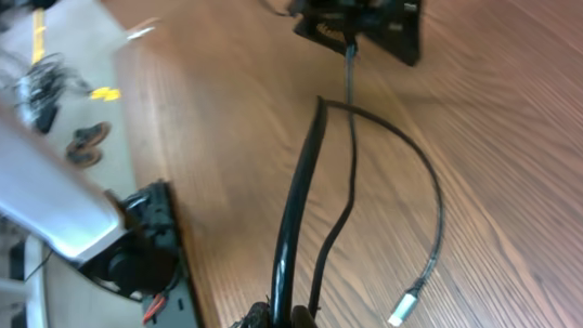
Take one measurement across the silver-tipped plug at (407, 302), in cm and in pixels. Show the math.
True span ≈ 4.8 cm
Edge pixels: (392, 324), (418, 289)
Span in the image = √((418 - 392)² + (324 - 289)²) = 44 px
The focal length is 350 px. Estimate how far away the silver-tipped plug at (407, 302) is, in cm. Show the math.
Distance = focal length × true span / span in the image = 350 × 4.8 / 44 = 38.2 cm
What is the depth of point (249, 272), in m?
0.461
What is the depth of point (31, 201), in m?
0.273
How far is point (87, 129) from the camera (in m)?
2.125
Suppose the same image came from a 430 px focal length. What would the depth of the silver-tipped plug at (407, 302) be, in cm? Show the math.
Distance = focal length × true span / span in the image = 430 × 4.8 / 44 = 46.9 cm
